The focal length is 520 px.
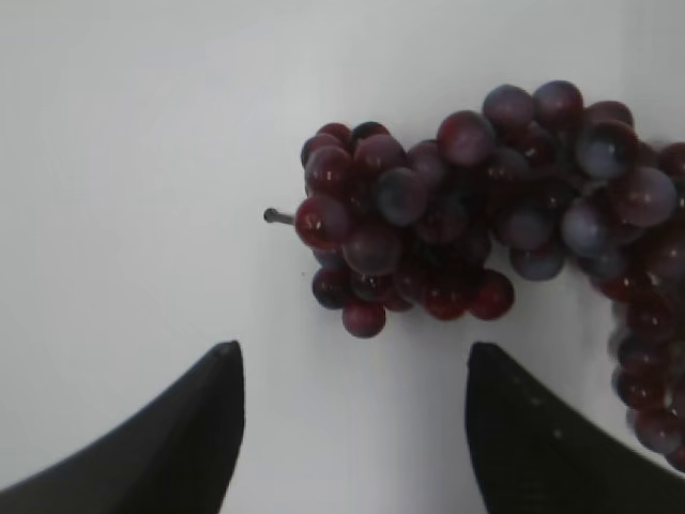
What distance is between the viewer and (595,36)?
215 millimetres

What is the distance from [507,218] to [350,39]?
0.108 m

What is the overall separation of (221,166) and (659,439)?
222mm

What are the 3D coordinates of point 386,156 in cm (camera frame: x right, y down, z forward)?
(1.4, -2.9, 17.8)

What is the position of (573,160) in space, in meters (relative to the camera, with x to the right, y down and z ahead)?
(0.078, -0.028, 0.182)

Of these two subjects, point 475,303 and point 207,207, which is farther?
point 207,207

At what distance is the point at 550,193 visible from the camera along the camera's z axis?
0.582 feet

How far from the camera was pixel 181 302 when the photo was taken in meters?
0.258

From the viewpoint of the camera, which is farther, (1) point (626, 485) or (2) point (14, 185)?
(2) point (14, 185)

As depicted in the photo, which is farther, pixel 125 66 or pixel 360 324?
pixel 125 66

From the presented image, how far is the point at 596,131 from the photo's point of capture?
165 mm

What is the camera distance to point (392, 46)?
226 millimetres

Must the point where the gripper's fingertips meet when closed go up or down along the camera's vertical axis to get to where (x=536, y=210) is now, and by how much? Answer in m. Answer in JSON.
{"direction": "up", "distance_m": 0.043}

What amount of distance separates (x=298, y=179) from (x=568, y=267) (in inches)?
4.96

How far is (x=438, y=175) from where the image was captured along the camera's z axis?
0.176m

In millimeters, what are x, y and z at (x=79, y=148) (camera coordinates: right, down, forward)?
(-127, -45, 252)

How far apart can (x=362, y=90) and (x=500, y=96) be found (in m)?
0.066

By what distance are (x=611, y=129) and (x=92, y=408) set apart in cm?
26.9

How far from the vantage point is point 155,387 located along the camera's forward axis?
0.878ft

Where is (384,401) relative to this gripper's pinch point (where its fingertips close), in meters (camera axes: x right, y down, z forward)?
(0.017, 0.044, 0.132)

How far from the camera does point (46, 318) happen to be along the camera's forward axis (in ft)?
0.884

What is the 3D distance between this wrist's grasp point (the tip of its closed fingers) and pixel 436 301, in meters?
0.075

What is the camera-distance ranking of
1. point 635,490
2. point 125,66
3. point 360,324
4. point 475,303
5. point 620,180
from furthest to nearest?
point 125,66 → point 360,324 → point 475,303 → point 620,180 → point 635,490

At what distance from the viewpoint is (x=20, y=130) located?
0.836 ft

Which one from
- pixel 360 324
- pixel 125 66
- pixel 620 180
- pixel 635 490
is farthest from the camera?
pixel 125 66

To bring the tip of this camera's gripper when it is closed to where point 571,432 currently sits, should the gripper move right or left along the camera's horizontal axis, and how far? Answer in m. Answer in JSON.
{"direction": "right", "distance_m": 0.033}

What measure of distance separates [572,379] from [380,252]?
0.126 metres
